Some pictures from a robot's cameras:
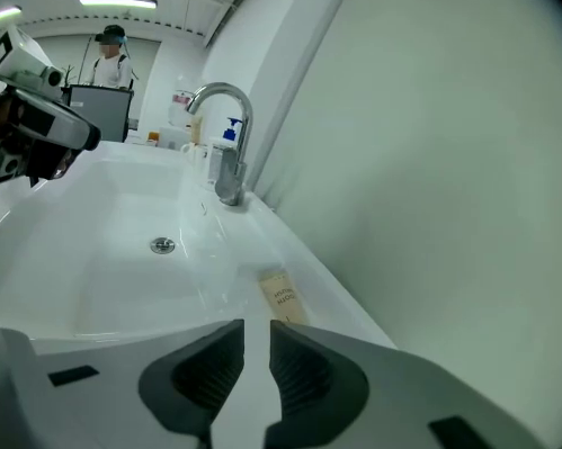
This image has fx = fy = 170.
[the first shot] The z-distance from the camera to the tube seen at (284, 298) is 23.0 cm.
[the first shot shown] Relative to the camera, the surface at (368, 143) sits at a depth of 35.6 cm.
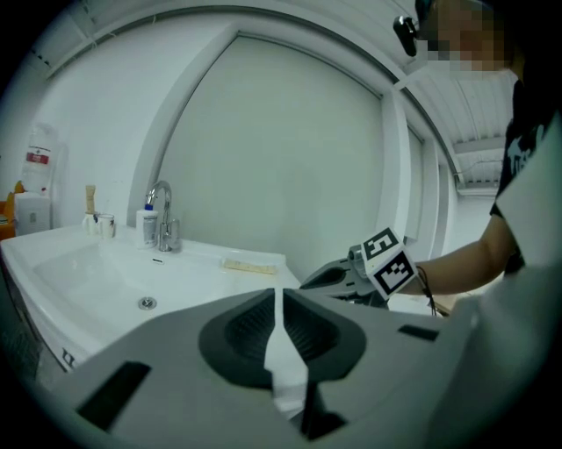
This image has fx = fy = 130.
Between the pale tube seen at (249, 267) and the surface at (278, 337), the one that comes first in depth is the surface at (278, 337).
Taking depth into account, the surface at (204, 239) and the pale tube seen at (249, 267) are 31.2 cm apart.
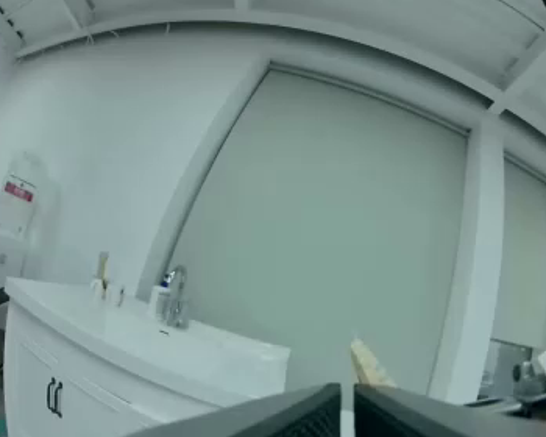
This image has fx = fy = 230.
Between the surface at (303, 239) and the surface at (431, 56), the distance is 149.6 cm.
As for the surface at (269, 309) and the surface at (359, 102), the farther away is the surface at (359, 102).
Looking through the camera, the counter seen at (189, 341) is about 86.8 cm away.
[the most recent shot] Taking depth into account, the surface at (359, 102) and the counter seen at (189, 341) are 172.7 cm apart.
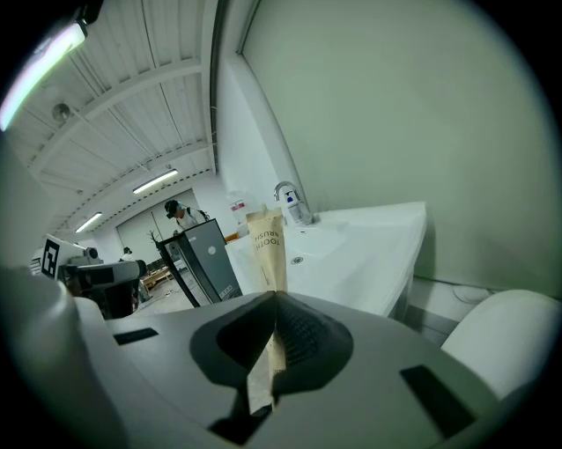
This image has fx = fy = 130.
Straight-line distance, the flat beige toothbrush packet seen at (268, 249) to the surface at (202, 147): 326.0 cm.
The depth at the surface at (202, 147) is 237.0 cm.
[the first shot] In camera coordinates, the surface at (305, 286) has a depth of 26.0 cm.
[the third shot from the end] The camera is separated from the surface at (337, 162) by 80.7 cm.
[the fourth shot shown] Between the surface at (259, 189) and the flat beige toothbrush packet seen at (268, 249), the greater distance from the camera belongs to the surface at (259, 189).
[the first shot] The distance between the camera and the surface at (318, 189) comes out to 45.8 cm.
